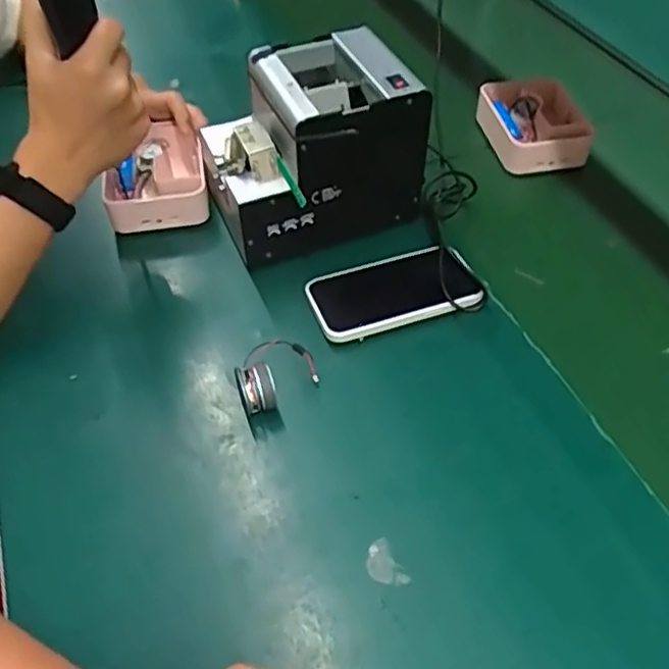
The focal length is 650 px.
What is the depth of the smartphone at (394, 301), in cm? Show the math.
Edge pixels: (314, 314), (471, 270)
Real size across the line of sight ≈ 14.7 cm
Apparent size = √((471 − 314)² + (314 − 270)²) = 163 px
Distance = focal length × real size / apparent size = 650 × 14.7 / 163 = 58.6 cm
